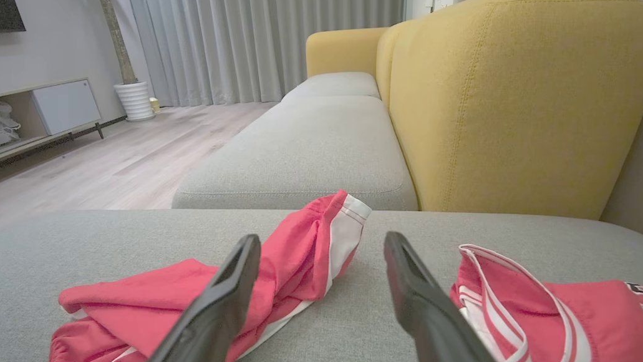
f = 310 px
<question>Depth reading at the point at column 637, row 186?
a: 858mm
b: 489mm
c: 279mm
d: 159mm</question>
<answer>b</answer>
<question>how far away is the point at column 605, row 68 from the camera in this shot
a: 944mm
b: 451mm</question>
<answer>b</answer>
<question>Tell me which of the point at column 117, row 220 and the point at column 246, row 85 sits nearer to the lens.
a: the point at column 117, row 220
b: the point at column 246, row 85</question>
<answer>a</answer>
<question>Verify: the point at column 623, row 183 has smaller depth from the camera than the point at column 132, row 14.
a: Yes
b: No</question>
<answer>a</answer>
<question>Is the point at column 151, row 171 at less than 910mm from the camera?
a: No
b: Yes</question>
<answer>a</answer>
